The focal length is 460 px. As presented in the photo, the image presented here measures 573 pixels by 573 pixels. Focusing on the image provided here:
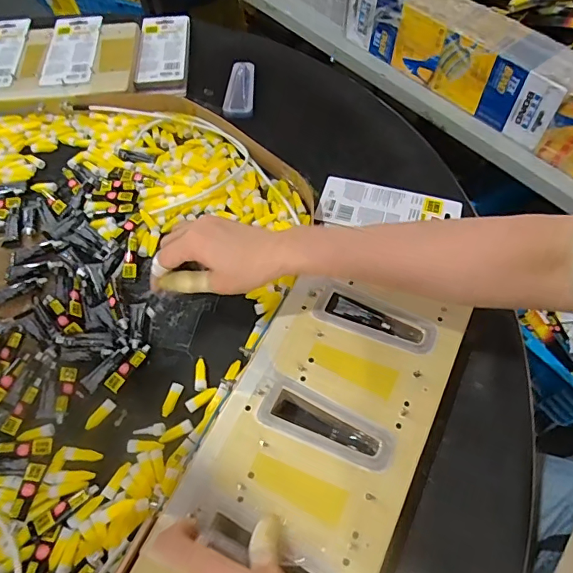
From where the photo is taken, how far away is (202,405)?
43.2 centimetres

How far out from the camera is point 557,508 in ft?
1.443

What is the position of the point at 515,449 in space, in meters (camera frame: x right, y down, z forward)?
(0.202, 0.144, 0.405)

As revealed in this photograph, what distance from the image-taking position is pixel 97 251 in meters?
0.519

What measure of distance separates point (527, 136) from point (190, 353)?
49.2 cm

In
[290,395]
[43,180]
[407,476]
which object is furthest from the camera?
[43,180]

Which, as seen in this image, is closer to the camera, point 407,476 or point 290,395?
point 407,476

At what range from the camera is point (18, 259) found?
1.705ft

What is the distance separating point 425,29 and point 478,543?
23.60 inches

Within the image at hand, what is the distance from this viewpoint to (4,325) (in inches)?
18.47

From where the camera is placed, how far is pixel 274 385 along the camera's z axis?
0.405 metres

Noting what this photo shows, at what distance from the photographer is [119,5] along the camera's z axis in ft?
5.512

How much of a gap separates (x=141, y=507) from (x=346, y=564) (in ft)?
0.563

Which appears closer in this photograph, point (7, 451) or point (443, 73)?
point (7, 451)

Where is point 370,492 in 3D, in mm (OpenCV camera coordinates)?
(65, 160, 357)

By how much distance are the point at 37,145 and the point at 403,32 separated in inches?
20.77

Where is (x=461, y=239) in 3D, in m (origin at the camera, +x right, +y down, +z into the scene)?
(0.127, -0.034, 0.334)

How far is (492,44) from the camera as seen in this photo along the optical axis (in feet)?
1.894

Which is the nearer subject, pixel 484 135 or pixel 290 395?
pixel 290 395

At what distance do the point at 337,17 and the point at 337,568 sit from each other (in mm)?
747

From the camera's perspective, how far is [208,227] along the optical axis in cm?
38.4

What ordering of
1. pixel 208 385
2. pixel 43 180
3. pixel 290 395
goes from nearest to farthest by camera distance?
pixel 290 395 < pixel 208 385 < pixel 43 180

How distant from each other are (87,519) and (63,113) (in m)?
0.527
